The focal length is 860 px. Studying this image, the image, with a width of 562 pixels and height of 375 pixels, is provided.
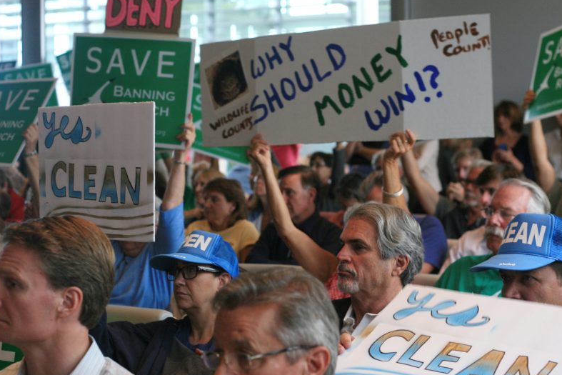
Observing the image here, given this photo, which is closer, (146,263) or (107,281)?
(107,281)

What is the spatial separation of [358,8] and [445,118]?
7894 mm

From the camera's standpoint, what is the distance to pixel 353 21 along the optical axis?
11.5 meters

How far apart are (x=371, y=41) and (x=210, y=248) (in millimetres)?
1404

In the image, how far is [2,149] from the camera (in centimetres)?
503

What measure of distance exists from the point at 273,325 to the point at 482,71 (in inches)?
98.4

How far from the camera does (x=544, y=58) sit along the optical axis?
5.66m

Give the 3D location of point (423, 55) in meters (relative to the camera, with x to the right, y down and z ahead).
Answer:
(0.62, -0.58, 3.80)

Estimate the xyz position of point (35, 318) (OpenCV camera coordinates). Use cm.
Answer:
(-54, 29, 188)

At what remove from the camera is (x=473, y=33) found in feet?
12.3

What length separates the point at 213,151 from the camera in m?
6.45

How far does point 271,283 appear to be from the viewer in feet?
5.19

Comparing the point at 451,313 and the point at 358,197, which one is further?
the point at 358,197

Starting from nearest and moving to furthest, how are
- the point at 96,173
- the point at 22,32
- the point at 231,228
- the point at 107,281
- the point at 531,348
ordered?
the point at 531,348
the point at 107,281
the point at 96,173
the point at 231,228
the point at 22,32

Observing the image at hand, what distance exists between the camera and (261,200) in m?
6.32

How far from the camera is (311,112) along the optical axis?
13.2 ft

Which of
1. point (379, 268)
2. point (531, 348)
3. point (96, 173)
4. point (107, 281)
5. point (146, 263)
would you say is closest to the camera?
point (531, 348)

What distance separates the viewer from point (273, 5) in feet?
39.3

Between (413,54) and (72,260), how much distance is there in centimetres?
229

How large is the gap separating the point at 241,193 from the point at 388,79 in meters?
1.71

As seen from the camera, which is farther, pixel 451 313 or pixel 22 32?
pixel 22 32

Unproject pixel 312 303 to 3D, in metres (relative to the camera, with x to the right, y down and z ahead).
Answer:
(0.06, 0.21, 1.56)

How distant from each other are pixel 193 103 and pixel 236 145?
250cm
